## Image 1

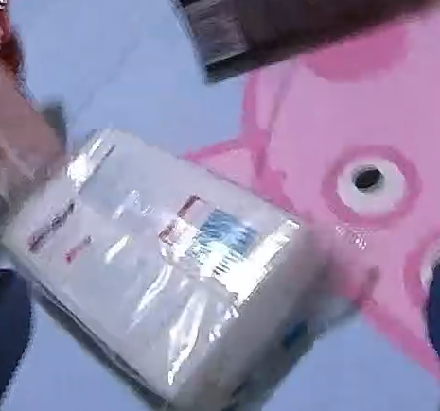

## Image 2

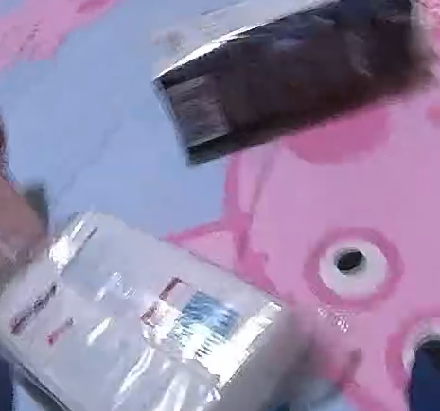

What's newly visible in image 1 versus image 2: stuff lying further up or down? down
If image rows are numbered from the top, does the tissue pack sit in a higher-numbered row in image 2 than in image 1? yes
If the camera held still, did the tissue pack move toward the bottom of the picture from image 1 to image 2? yes
